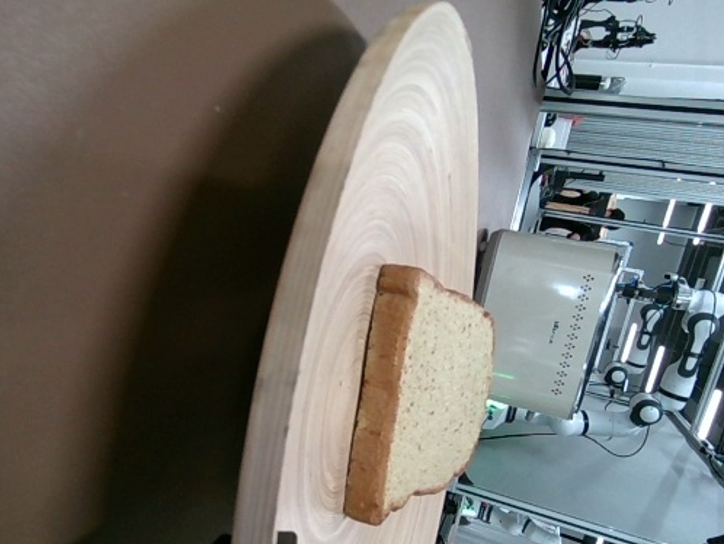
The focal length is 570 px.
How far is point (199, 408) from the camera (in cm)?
16.1
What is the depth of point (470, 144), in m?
0.271
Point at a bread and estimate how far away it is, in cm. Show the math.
Position in the image: (431, 338)
Edges: (407, 499), (440, 286)
Size in the image = √((440 − 407)² + (499 − 286)²) = 216 px
Actual size ≈ 9.3 cm
Distance from the camera = focal length × actual size ÷ size in the image = 570 × 9.3 ÷ 216 = 24.5 cm
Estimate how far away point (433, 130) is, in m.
0.229
